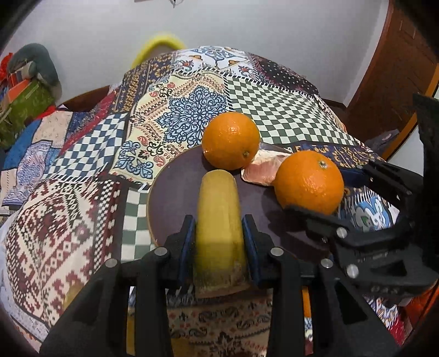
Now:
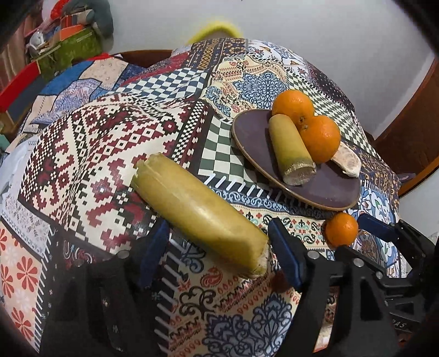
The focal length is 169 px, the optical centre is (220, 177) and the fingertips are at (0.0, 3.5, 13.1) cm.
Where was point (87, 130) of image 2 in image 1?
[32, 237]
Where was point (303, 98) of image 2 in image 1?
[239, 125]
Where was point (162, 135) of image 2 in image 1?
[79, 245]
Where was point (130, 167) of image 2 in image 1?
[68, 286]
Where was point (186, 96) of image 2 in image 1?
[102, 167]
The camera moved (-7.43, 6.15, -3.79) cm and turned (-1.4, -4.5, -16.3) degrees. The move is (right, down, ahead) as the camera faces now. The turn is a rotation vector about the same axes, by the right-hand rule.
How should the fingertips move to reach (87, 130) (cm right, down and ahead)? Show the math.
Match in image 1: (32, 237)
Lens distortion: too large to triangulate
Depth ≈ 15.1 cm
Right of the camera ≈ -15.9 cm
Down from the camera ≈ -5.7 cm
From the fingertips = (right, down, depth) − fingertips = (-15.9, -5.7, 15.1) − (0.0, 3.5, 13.1) = (-15.9, -9.2, 2.0) cm
Between the fingers? no
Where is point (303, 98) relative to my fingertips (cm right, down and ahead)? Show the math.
Match in image 1: (239, 125)
Lens distortion: too large to triangulate
Depth ≈ 20.1 cm
Right of the camera ≈ 11.9 cm
Down from the camera ≈ -11.2 cm
From the fingertips = (right, down, depth) − fingertips = (11.9, -11.2, 20.1) − (0.0, 3.5, 13.1) = (11.9, -14.7, 7.0) cm
Between the fingers? no
